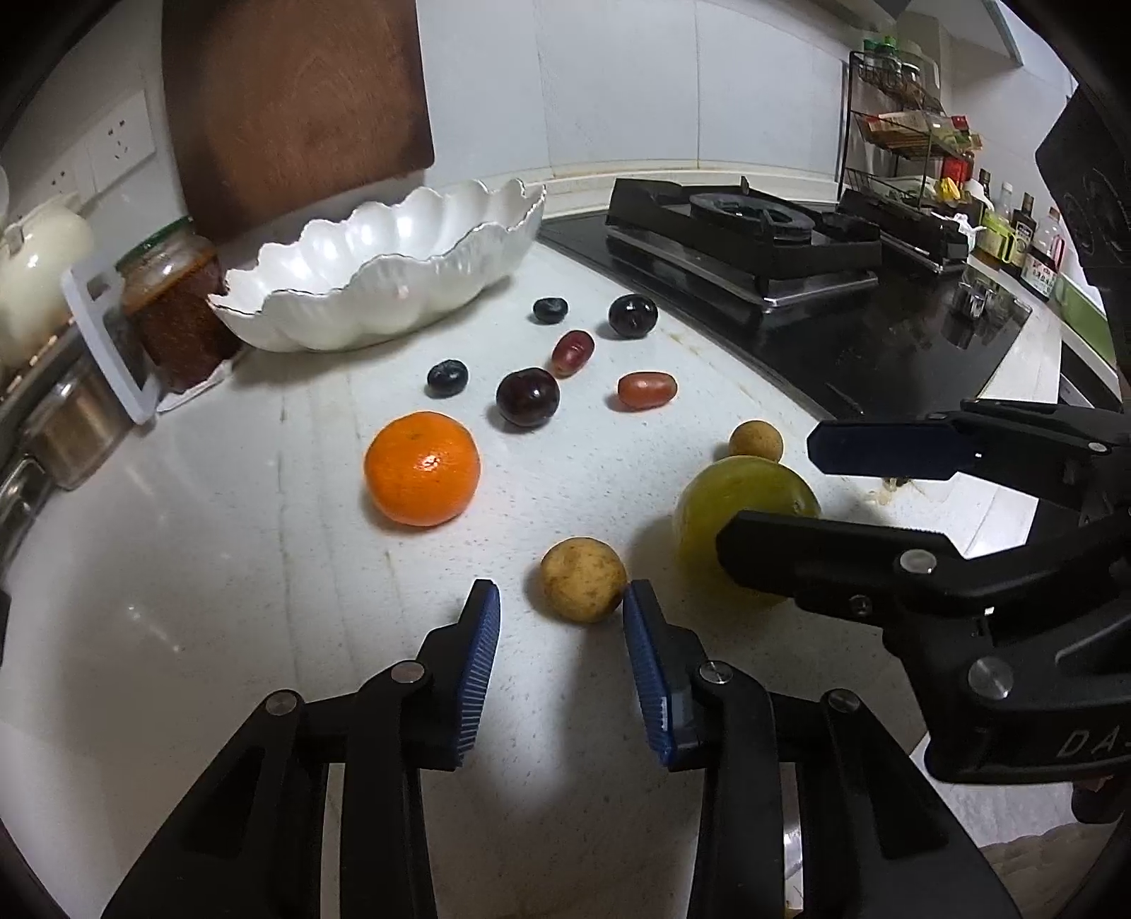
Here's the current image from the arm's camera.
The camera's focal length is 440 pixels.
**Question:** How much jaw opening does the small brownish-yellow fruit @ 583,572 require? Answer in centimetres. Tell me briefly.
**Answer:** For the small brownish-yellow fruit @ 583,572, the width is 2.5 cm.

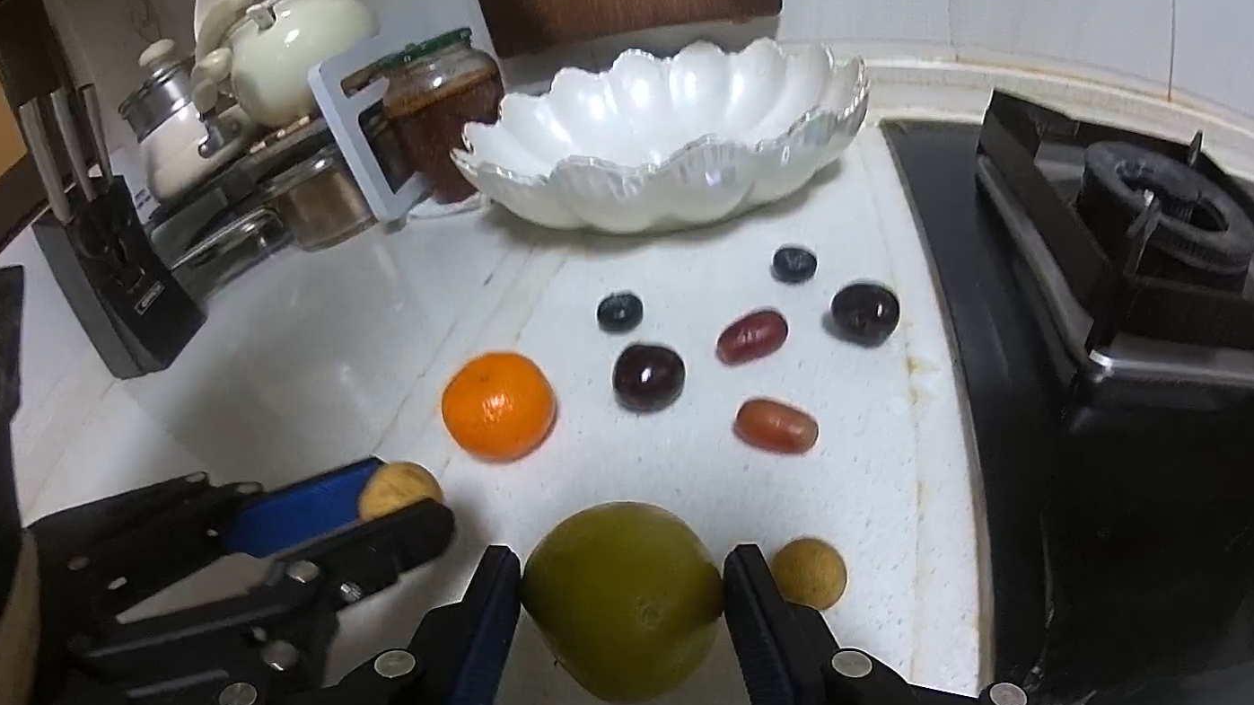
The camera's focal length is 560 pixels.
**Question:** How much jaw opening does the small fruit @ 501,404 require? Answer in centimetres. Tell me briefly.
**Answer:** For the small fruit @ 501,404, the width is 4.3 cm.

